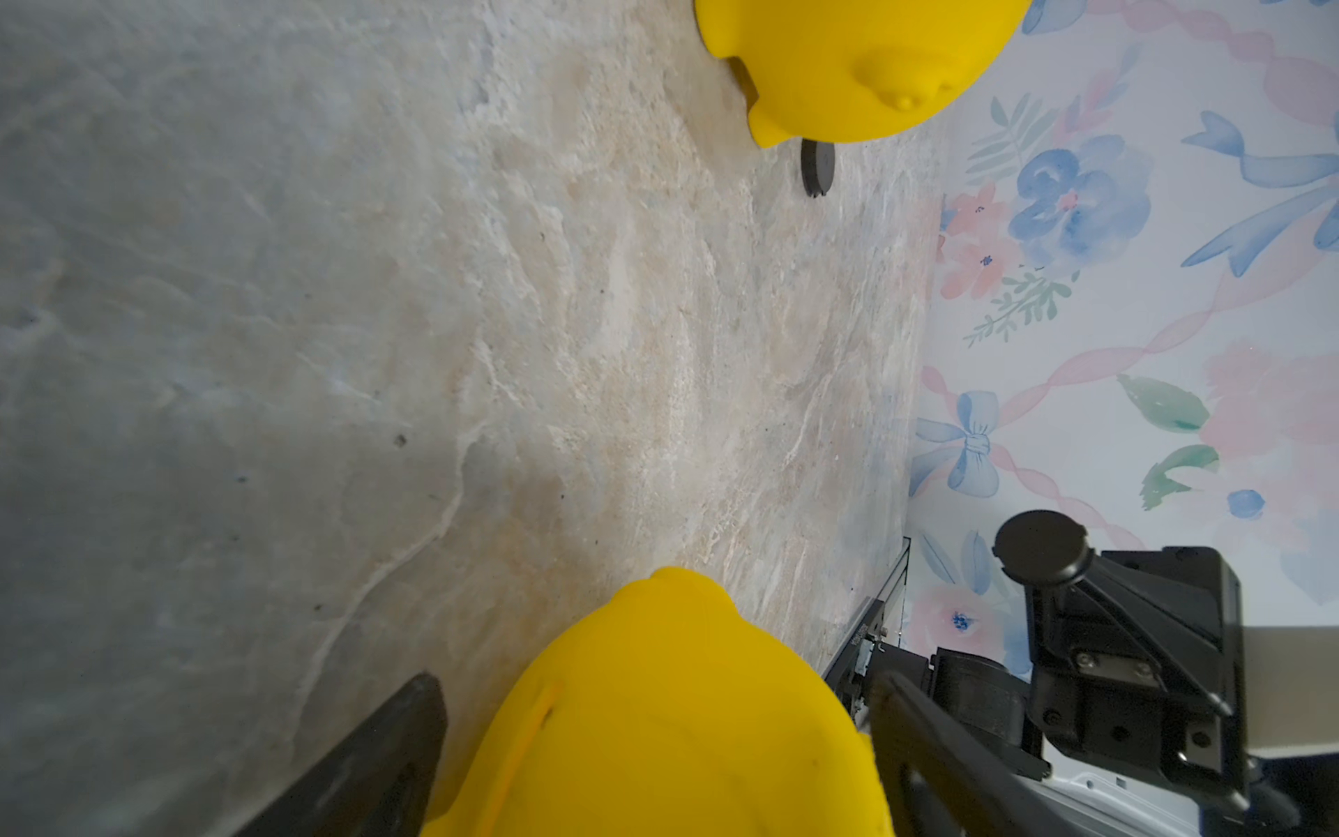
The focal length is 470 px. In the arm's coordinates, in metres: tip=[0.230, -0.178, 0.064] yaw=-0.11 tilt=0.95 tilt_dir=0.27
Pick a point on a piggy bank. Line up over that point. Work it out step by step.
Piggy bank: at (858, 68)
Spot straight below the gripper: (503, 604)
Gap right in the picture: about 0.100 m
Gap up in the picture: about 0.146 m
Picture right, in the arm's axes = (cos(yaw), sin(yaw)) = (cos(-0.11), sin(-0.11)) = (0.994, -0.110)
Picture up, in the arm's axes = (-sin(yaw), cos(yaw)) = (0.110, 0.994)
Move = gap right * picture right + gap up * picture up = 0.100 * (0.994, -0.110) + 0.146 * (0.110, 0.994) = (0.115, 0.134) m
Goal = tip + move = (0.230, -0.178) + (0.115, 0.134) = (0.345, -0.044) m
Length of the move = sqrt(0.115^2 + 0.134^2) = 0.177 m
Lined up before moving (within 0.02 m)? 0.177 >= 0.02, so no
